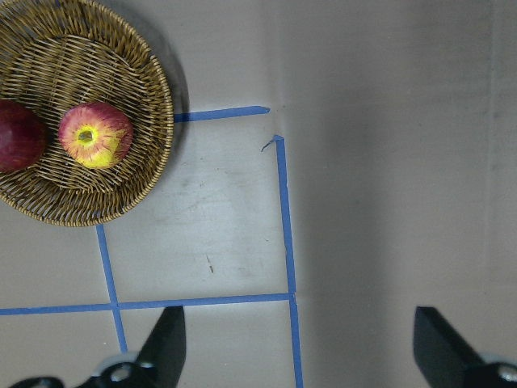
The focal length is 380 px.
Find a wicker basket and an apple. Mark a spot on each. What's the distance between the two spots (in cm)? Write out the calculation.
Wicker basket: at (70, 52), depth ≈ 42.1 cm
Apple: at (95, 131), depth ≈ 37.5 cm
Difference across the image ≈ 10.8 cm
Depth difference = 42.1 - 37.5 = 4.6 cm
Distance = √(difference across the image² + depth difference²) = √(10.8² + 4.6²) = 11.7 cm
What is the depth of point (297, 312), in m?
0.49
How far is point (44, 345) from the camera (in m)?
0.52
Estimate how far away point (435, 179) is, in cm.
43.8
